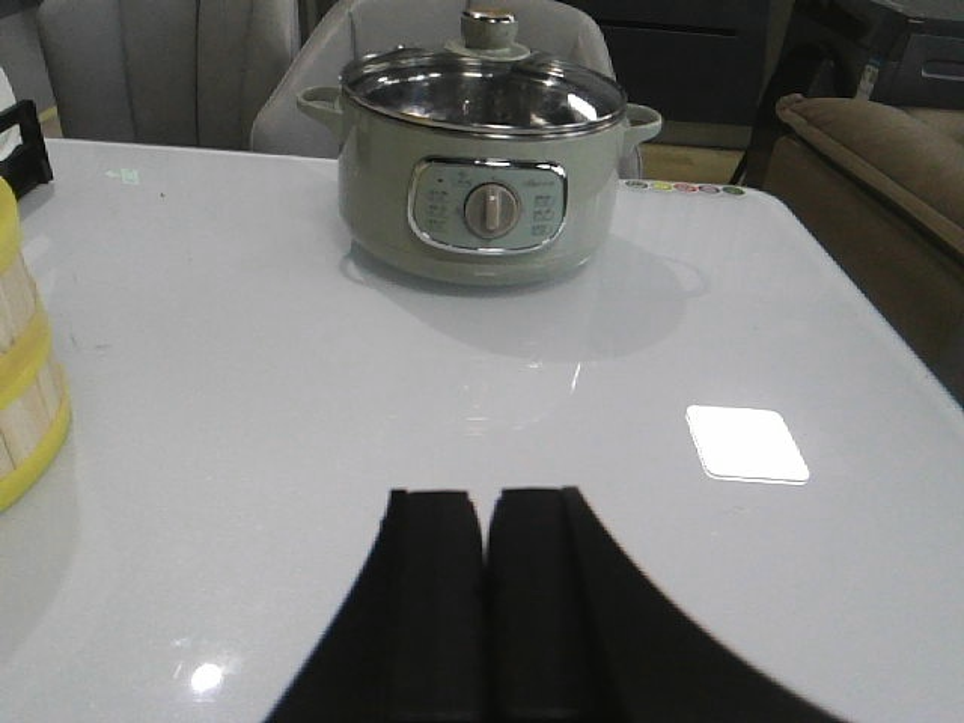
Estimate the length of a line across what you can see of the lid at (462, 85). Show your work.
Real size ≈ 23.6 cm
Edges: (342, 85), (618, 85)
Apparent size = 618 - 342 = 276 px
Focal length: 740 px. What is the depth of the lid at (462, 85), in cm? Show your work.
Depth = focal length × real size / apparent size = 740 × 23.6 / 276 = 63.3 cm
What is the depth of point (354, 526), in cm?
40.0
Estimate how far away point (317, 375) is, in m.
0.508
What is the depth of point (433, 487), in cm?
42.3
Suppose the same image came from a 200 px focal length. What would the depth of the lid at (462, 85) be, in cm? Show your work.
Depth = focal length × real size / apparent size = 200 × 23.6 / 276 = 17.1 cm
